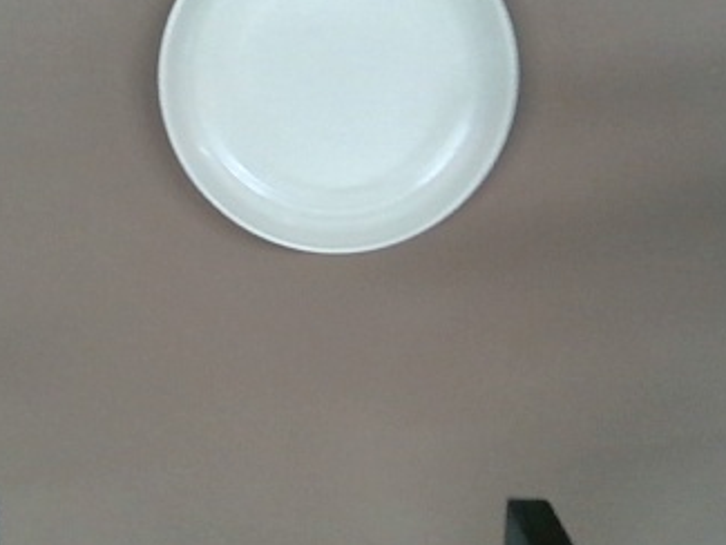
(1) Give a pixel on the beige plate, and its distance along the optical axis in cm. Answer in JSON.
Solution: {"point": [338, 74], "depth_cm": 49.7}
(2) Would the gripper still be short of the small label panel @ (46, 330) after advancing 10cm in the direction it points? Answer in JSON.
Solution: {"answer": null}
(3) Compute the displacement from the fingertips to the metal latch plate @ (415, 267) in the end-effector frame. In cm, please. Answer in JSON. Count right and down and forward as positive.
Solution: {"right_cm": null, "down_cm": null, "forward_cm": null}
